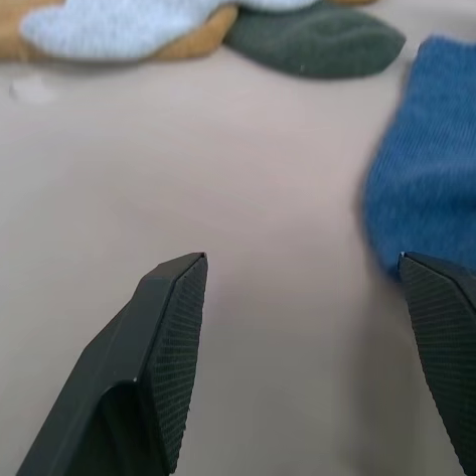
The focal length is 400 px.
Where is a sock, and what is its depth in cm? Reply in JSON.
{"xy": [325, 40], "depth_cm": 18.6}
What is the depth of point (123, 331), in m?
0.07
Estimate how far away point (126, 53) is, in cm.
17.8
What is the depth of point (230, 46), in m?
0.20
